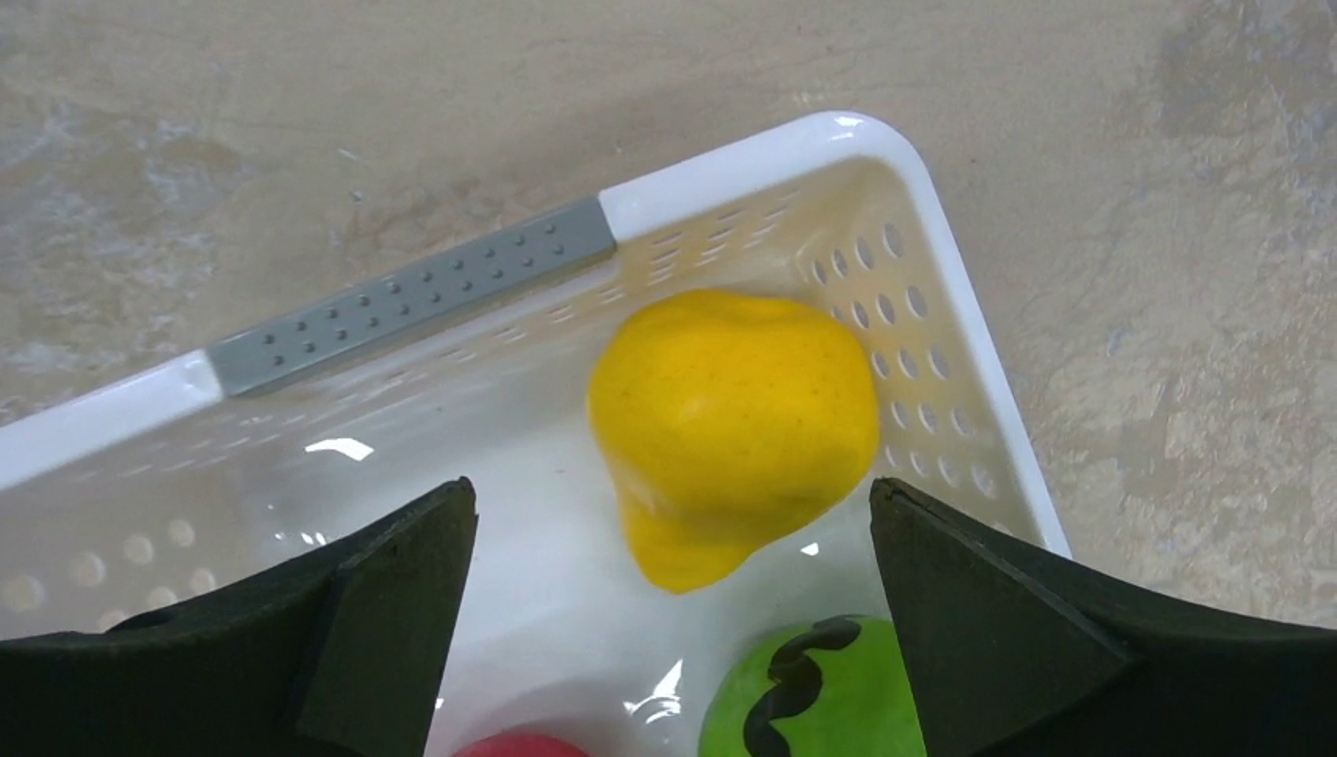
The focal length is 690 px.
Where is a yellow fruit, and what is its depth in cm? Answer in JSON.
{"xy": [730, 382], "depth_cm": 15.4}
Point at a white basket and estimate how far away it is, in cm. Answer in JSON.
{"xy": [174, 481], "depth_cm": 18.1}
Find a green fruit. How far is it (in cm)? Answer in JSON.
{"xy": [814, 701], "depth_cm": 16.1}
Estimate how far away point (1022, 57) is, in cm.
22.9
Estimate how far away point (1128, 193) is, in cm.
23.5
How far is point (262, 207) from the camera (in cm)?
20.4
